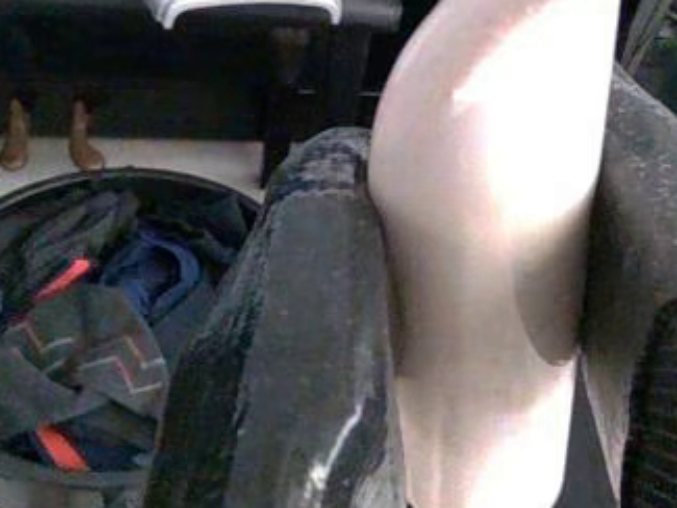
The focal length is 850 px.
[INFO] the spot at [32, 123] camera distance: 104.7 cm
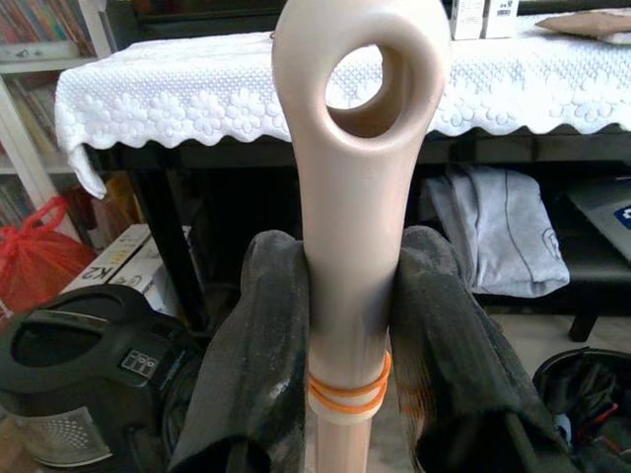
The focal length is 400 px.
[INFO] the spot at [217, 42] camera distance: 68.8 cm
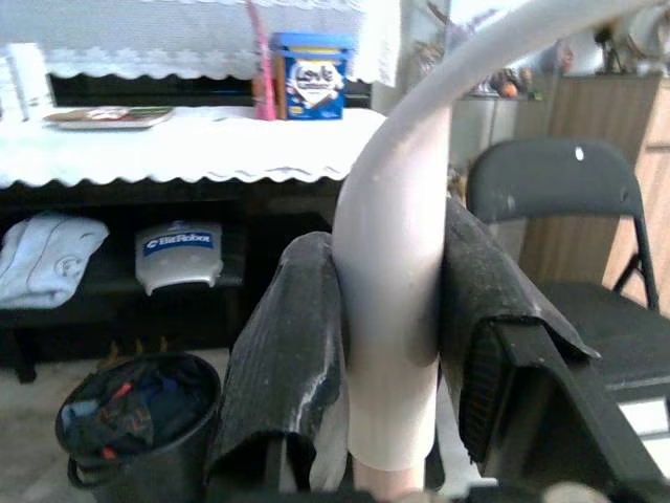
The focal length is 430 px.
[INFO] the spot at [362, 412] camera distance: 9.1 cm
